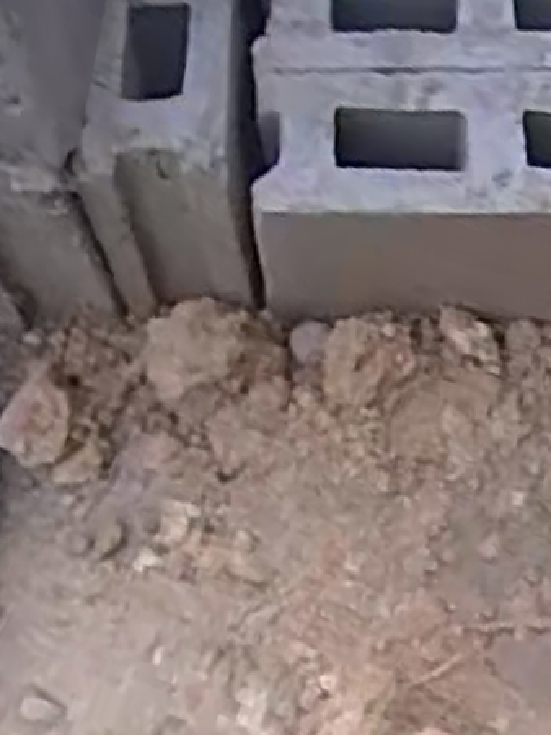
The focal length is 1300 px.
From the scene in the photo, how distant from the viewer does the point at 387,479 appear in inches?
35.94

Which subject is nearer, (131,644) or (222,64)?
(222,64)

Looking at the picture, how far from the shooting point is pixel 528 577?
90.3cm

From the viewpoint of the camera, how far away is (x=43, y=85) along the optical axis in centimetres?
72.8

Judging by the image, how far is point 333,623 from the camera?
87.4 centimetres

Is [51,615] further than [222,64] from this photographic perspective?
Yes

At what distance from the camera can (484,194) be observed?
2.546 feet

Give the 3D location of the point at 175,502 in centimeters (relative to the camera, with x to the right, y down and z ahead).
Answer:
(-6.8, 9.0, 90.9)

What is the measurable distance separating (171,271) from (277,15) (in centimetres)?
19.6

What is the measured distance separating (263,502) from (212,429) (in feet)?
0.20

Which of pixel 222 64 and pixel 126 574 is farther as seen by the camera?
pixel 126 574

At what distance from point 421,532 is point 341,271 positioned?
7.28 inches

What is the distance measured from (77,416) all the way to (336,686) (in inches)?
10.42

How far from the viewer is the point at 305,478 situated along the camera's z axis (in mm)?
903

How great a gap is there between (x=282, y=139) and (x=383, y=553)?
0.29 metres

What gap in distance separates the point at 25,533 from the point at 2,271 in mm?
181

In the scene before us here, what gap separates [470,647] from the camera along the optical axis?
2.830 ft

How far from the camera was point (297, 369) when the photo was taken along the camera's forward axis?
948mm

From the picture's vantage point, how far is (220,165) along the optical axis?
80.3 centimetres

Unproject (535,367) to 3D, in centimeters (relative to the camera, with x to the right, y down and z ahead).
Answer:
(18.6, 0.0, 93.6)

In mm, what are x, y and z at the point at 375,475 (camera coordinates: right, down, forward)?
(69, 73, 912)
